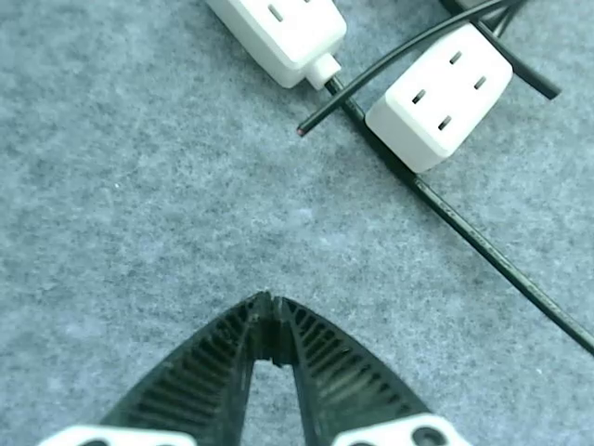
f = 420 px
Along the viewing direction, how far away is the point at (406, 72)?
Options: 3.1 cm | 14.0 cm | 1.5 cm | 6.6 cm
14.0 cm
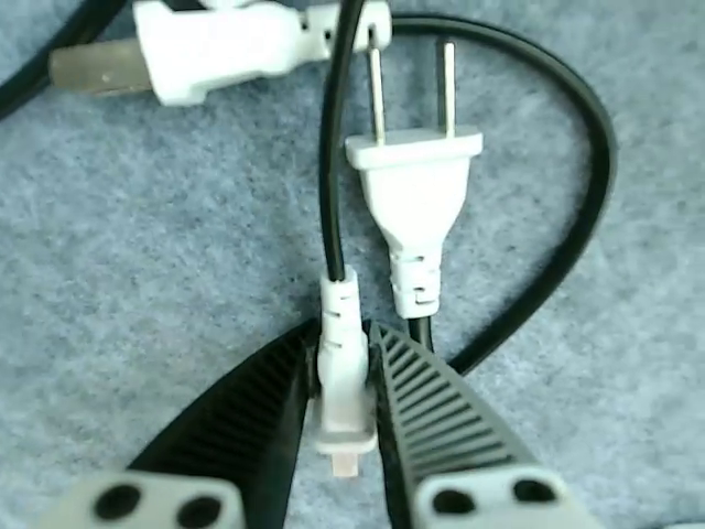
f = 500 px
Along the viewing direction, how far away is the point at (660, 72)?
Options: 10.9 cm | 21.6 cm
10.9 cm
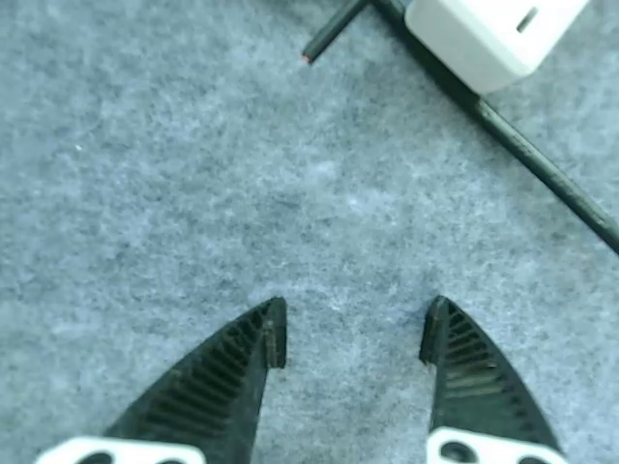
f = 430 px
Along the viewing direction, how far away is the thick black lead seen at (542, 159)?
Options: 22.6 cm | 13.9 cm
13.9 cm
